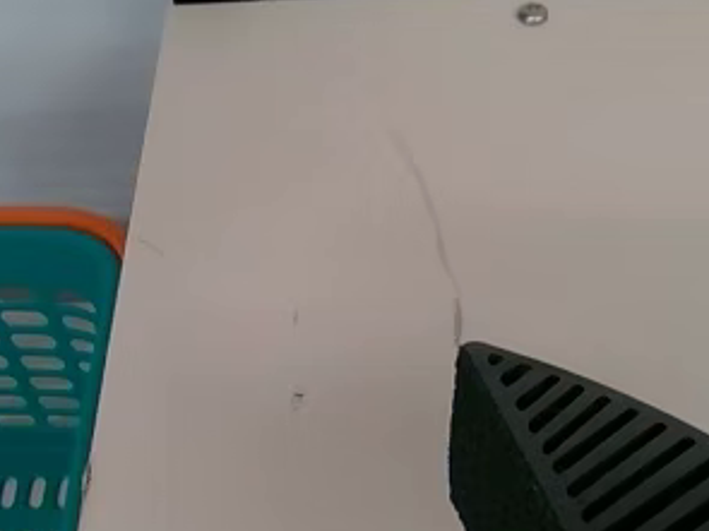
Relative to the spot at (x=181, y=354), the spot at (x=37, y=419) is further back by 20.4 cm.
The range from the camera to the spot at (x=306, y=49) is 43.2 cm.
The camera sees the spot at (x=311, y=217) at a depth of 37.1 cm.
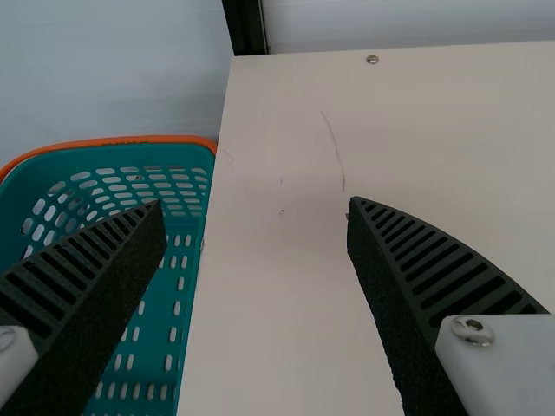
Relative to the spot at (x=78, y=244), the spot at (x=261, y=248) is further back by 19.4 cm.
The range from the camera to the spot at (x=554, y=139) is 32.0 cm.
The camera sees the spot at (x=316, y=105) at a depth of 36.5 cm.
